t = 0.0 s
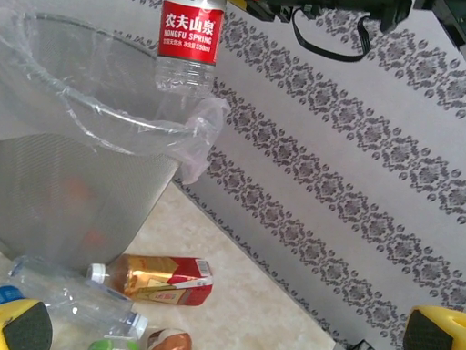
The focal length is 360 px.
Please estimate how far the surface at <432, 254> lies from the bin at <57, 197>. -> 61.9 cm.
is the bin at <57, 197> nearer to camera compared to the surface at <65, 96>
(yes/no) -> No.
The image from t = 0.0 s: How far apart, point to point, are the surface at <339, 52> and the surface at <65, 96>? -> 52.2 cm.
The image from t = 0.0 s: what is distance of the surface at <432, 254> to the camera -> 64.0 cm.
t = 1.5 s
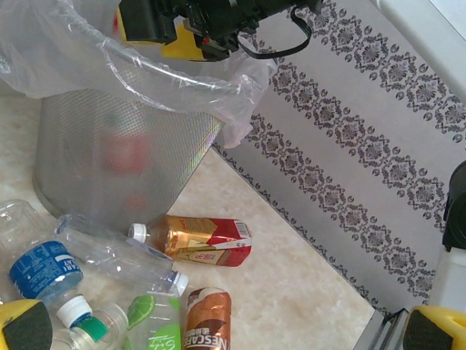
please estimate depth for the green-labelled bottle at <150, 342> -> 36.2 cm.
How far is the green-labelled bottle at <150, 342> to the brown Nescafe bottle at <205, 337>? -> 6.7 cm.
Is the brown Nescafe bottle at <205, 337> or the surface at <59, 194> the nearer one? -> The brown Nescafe bottle at <205, 337>.
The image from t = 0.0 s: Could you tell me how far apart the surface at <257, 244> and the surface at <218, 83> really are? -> 38.1 cm.
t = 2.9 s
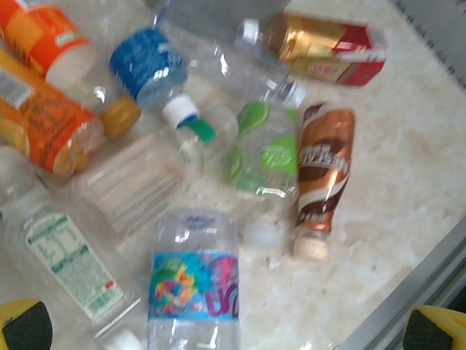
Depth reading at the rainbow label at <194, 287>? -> 24.6 cm.
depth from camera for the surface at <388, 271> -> 39.4 cm.
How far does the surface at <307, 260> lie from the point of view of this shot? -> 36.4 cm.
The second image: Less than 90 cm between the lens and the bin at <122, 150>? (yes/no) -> Yes.
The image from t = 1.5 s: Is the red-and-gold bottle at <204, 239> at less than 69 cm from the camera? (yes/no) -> Yes.
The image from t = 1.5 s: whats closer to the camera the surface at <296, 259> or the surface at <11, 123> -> The surface at <11, 123>.
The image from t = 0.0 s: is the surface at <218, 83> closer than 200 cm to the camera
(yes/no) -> Yes.
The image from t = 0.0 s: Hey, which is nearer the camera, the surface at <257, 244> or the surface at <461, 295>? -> The surface at <461, 295>.
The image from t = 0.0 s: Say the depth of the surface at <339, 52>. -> 68.1 cm.
